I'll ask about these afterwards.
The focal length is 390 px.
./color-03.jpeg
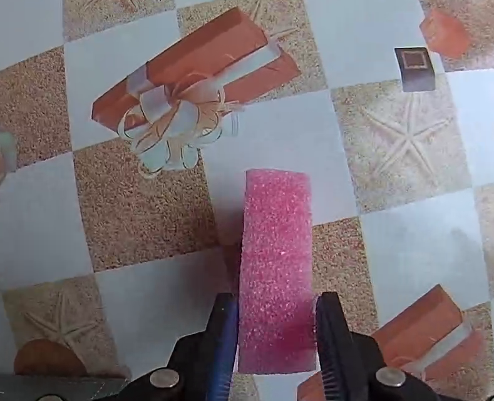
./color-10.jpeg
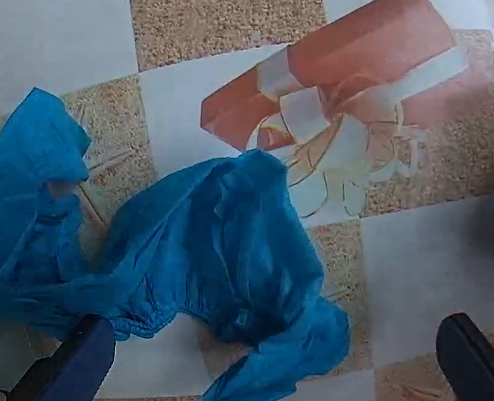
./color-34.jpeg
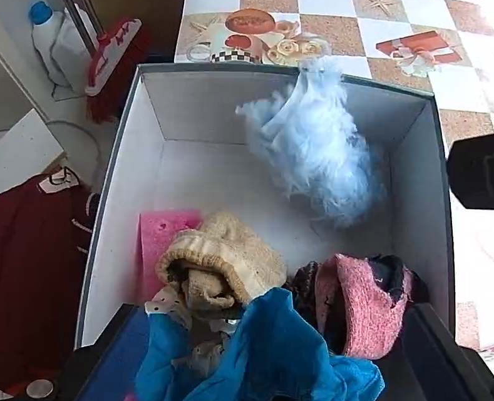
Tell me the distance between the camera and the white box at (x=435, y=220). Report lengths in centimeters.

Approximately 21.7 cm

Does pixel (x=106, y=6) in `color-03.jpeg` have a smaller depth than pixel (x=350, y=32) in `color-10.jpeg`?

No

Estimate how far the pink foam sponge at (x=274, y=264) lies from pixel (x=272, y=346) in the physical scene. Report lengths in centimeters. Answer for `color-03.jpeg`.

Approximately 2.8 cm

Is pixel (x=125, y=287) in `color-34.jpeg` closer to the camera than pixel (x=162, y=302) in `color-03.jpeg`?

No

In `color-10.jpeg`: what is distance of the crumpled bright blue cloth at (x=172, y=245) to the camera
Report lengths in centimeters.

Approximately 11.9 cm

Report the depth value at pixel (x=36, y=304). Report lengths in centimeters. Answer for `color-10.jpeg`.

Approximately 10.4 cm

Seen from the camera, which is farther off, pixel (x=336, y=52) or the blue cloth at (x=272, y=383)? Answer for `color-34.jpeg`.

Pixel (x=336, y=52)

